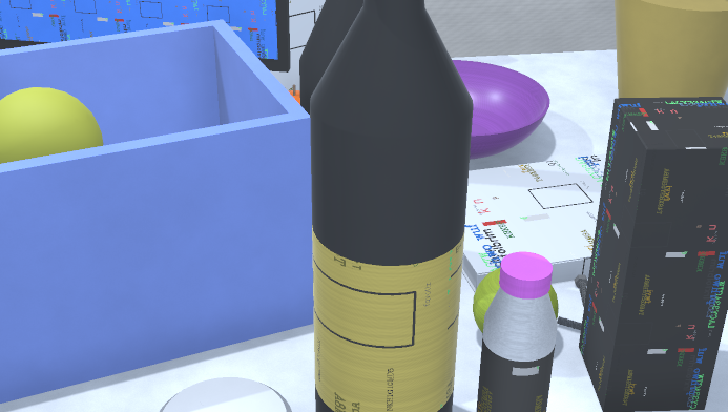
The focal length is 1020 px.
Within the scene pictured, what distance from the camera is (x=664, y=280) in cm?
62.6

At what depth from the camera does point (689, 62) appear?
3.297ft

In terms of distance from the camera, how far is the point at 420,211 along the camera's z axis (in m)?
0.537

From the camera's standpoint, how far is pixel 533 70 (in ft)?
3.863

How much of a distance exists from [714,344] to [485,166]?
36.2 cm

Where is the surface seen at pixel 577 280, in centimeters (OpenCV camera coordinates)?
(16.7, 5.8, 80.0)

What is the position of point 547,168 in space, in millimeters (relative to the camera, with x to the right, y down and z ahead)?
(168, -34, 932)

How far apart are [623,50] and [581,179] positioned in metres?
0.203

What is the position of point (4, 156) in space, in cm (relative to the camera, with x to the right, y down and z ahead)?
(-22.8, -3.2, 64.6)

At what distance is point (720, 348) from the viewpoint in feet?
2.428

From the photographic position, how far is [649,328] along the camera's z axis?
64.5 cm

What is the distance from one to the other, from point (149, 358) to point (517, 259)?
0.908 feet

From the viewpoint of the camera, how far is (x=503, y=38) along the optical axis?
54.55 inches

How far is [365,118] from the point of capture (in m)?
0.513

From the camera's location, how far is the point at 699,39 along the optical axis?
3.241 feet
